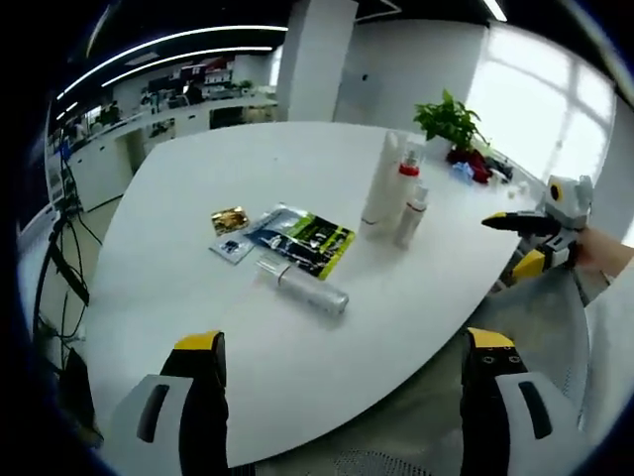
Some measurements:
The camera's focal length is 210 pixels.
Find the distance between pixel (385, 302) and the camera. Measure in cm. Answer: Pixel (385, 302) sits about 26.8 cm away.
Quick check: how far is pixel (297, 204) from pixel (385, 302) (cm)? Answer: Roughly 24.9 cm.
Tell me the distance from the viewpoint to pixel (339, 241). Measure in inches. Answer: 13.4 in, roughly.
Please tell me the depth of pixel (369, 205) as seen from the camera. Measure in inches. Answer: 12.7 in from the camera.
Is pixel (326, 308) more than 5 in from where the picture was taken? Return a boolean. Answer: true
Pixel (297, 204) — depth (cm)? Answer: Estimated at 40.1 cm.
